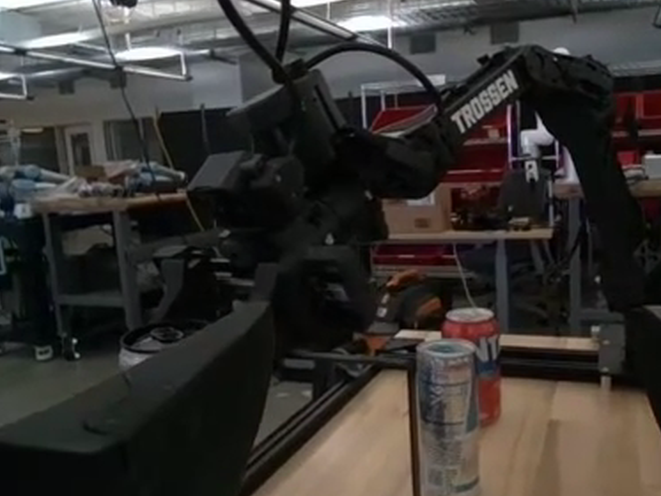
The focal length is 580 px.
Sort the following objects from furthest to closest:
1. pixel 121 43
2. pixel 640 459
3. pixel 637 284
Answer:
1. pixel 121 43
2. pixel 637 284
3. pixel 640 459

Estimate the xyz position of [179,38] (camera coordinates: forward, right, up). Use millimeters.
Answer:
(5369, -1331, 1892)

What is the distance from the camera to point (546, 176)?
2589 millimetres

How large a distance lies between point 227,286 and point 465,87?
10.73 inches

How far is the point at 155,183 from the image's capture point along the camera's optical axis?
3.878m

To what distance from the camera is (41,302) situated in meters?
3.576

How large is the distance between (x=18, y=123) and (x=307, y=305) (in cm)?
594.1

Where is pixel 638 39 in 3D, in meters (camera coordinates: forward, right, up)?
(4.506, 2.615, 1.779)

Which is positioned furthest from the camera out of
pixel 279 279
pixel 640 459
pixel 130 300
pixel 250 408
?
pixel 130 300

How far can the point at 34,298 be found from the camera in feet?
11.647

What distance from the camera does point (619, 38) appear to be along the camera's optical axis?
4.556 meters

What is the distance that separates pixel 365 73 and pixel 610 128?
4.669 metres

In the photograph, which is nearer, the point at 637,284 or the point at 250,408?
the point at 250,408

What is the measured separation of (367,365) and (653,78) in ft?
11.555

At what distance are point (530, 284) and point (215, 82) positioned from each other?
3565 millimetres

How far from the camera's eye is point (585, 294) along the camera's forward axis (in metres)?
2.765

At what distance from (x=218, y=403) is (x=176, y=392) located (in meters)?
0.011

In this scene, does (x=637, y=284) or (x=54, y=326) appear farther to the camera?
(x=54, y=326)

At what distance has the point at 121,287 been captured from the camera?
3525mm

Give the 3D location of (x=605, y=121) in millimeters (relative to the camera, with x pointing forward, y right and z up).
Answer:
(569, 290, 135)

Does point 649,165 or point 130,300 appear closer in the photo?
point 649,165

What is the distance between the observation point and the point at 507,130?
3.661 metres

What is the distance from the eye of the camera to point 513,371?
763 millimetres
